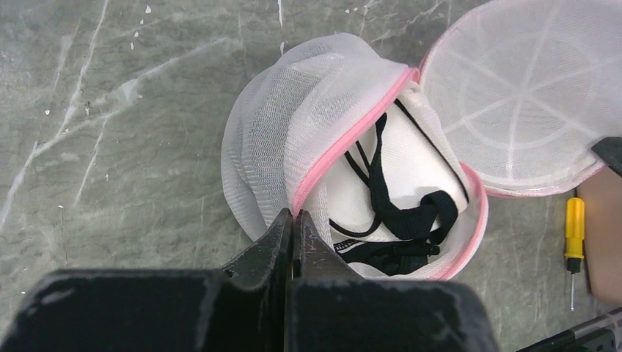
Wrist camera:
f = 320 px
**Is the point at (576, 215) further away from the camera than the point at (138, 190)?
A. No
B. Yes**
B. Yes

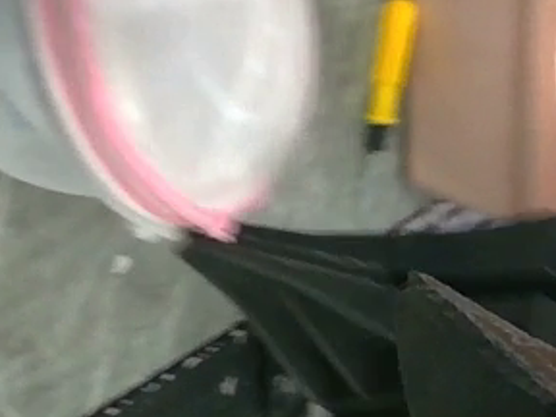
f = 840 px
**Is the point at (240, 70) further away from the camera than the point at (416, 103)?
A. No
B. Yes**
A. No

